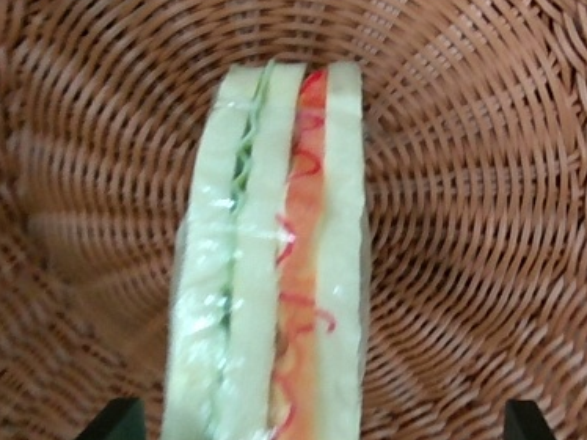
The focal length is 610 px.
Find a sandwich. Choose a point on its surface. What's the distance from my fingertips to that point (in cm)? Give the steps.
Where the fingertips would meet: pixel (329, 409), depth: about 16.3 cm
Sandwich: pixel (269, 332), depth: about 16.0 cm
Ahead = object depth - fingertip depth = 16.0 - 16.3 = -0.3 cm
Right of the fingertips: about -1.6 cm
Down from the fingertips: about -2.1 cm
Total distance = sqrt(ahead^2 + right^2 + down^2) = sqrt((-0.3)^2 + (-1.6)^2 + (-2.1)^2) = 2.7 cm
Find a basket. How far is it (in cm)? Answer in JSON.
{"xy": [543, 143], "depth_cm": 22.5}
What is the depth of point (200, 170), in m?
0.178
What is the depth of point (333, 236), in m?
0.173
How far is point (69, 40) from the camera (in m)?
0.216
